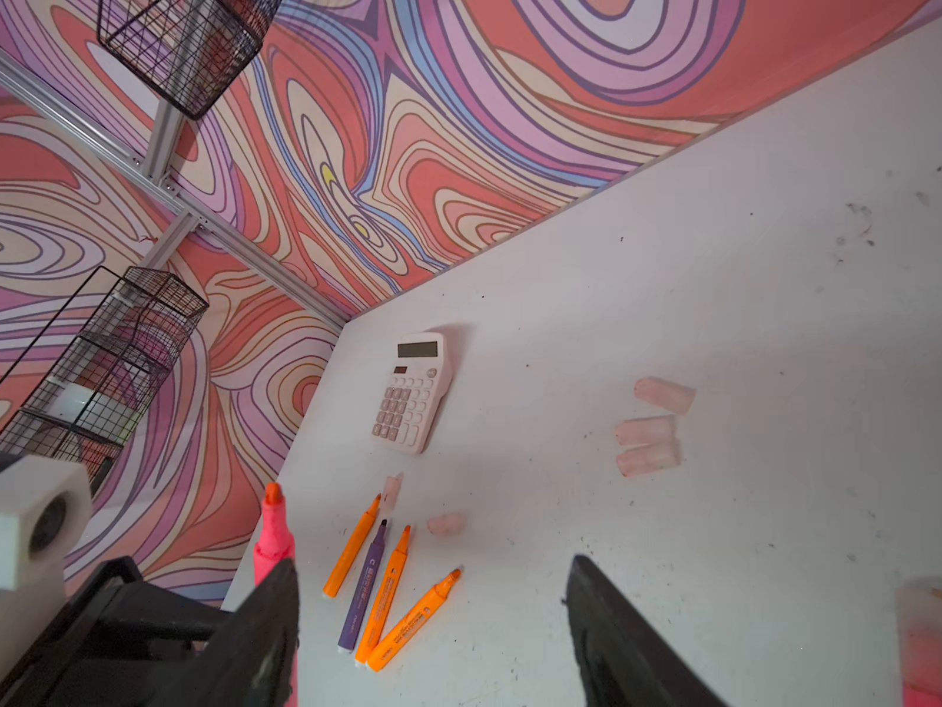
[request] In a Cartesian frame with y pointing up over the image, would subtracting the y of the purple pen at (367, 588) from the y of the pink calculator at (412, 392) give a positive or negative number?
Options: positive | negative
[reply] positive
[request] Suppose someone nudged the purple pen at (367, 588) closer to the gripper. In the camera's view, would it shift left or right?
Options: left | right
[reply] right
